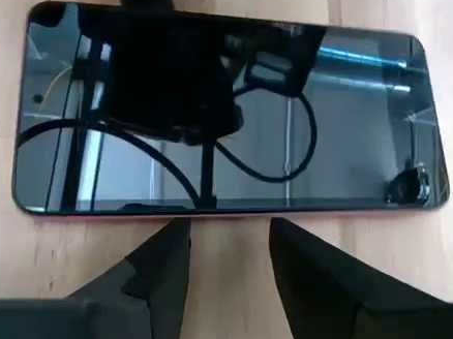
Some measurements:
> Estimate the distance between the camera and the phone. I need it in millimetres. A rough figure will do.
Maybe 109 millimeters.
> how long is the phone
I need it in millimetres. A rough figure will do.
It measures roughly 147 millimeters.
